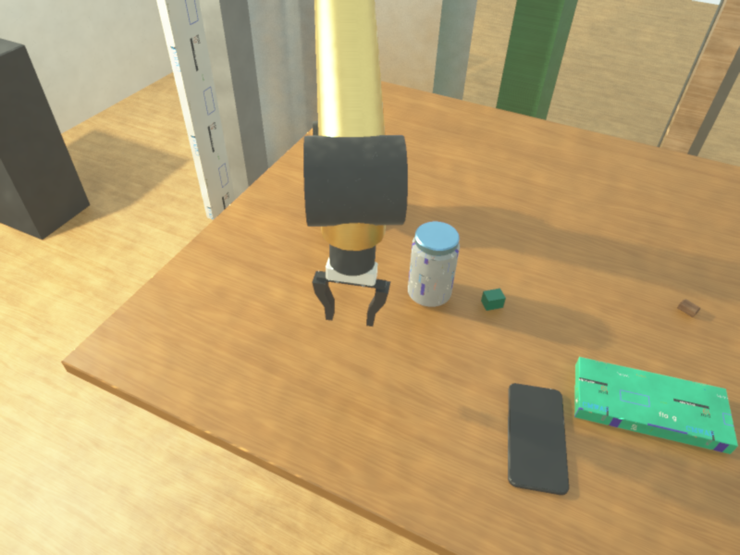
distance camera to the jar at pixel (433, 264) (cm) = 87.5
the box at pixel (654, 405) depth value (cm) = 79.6
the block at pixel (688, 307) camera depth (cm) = 94.4
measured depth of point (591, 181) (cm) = 121.9
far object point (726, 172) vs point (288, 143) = point (288, 143)
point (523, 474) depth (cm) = 73.5
